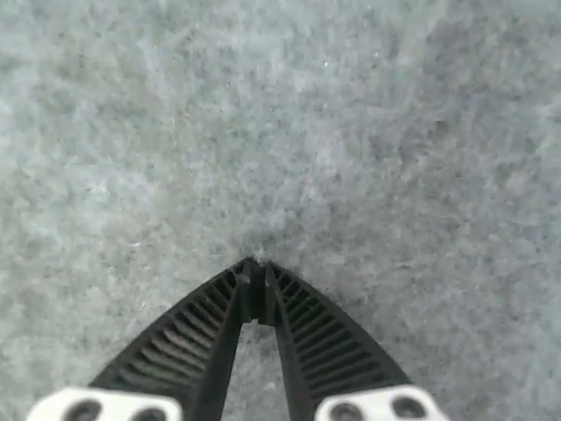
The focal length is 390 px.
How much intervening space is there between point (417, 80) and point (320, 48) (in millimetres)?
30

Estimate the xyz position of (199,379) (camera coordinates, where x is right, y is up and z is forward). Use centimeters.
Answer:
(-1.9, -3.5, 8.4)

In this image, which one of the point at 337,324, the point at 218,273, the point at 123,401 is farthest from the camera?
the point at 218,273

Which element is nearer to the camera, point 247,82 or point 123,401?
point 123,401

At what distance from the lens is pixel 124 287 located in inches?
4.71

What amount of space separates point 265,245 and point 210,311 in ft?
0.08

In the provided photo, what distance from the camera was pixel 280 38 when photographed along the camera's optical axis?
0.378ft

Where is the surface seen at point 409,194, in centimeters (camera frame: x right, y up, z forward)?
(3.6, 0.5, 11.9)

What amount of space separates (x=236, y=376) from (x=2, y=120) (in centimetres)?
10.3

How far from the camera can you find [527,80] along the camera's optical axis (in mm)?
117

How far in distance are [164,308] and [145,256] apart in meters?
0.02

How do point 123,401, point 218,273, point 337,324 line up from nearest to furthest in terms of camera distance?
point 123,401
point 337,324
point 218,273

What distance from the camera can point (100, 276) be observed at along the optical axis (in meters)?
0.12

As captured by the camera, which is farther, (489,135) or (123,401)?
(489,135)

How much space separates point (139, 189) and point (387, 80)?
80 mm

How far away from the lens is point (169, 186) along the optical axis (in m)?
0.12

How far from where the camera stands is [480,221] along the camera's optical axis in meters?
0.12

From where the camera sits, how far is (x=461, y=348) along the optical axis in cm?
12.3

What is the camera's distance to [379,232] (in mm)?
120

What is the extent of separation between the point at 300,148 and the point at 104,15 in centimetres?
6.7

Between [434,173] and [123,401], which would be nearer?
[123,401]

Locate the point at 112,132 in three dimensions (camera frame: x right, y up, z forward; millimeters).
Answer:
(-52, 23, 116)

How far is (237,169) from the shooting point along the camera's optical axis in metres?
0.12
